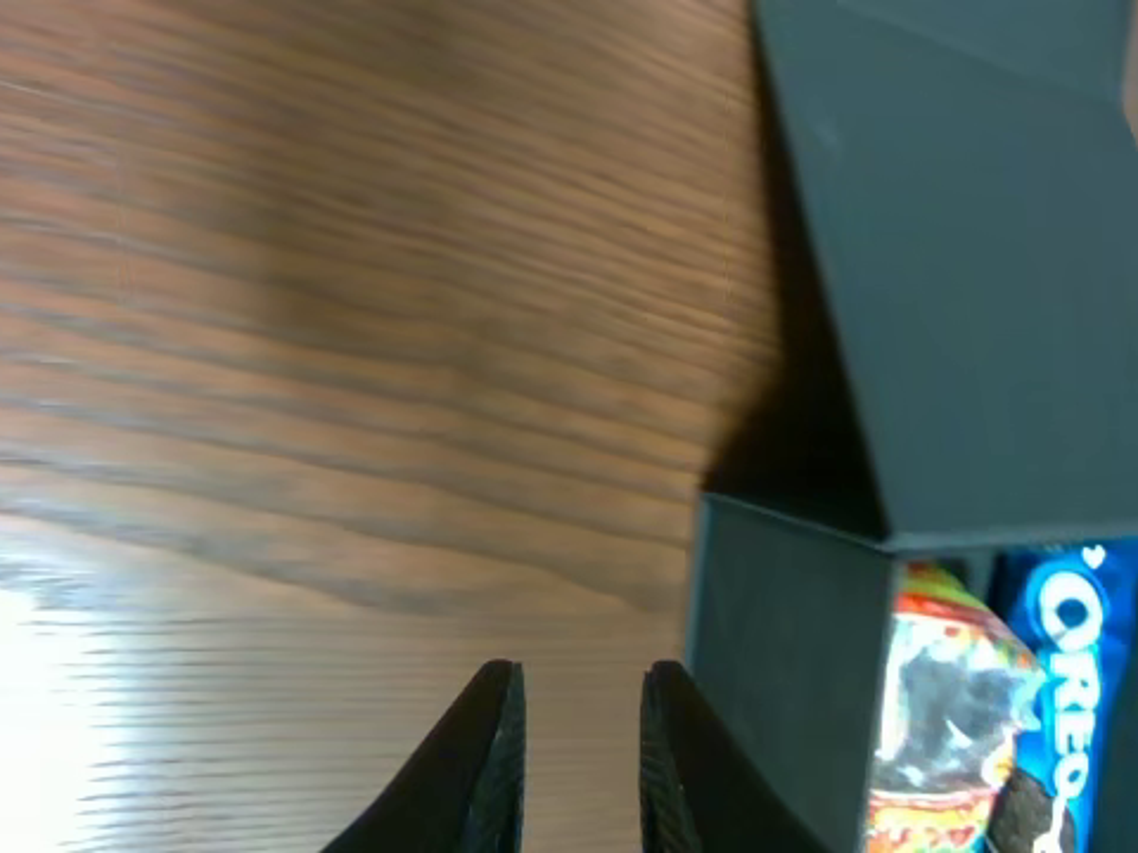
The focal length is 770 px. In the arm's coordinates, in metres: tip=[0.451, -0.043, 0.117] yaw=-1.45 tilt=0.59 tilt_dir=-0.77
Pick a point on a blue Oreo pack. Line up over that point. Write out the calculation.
Blue Oreo pack: pixel (1063, 593)
Spot straight below the gripper: (357, 509)
Gap right in the picture ≈ 0.262 m
Gap up in the picture ≈ -0.049 m
Picture right, in the arm's axes = (cos(yaw), sin(yaw)) = (cos(-1.45), sin(-1.45)) = (0.121, -0.993)
Picture up, in the arm's axes = (-sin(yaw), cos(yaw)) = (0.993, 0.121)
Move = gap right * picture right + gap up * picture up = 0.262 * (0.121, -0.993) + (-0.049) * (0.993, 0.121) = (-0.017, -0.266) m
Target = tip + move = (0.451, -0.043) + (-0.017, -0.266) = (0.434, -0.309) m
Distance to move = sqrt((-0.017)^2 + (-0.266)^2) = 0.267 m
Lined up to begin with (within 0.02 m)? 0.267 >= 0.02, so no
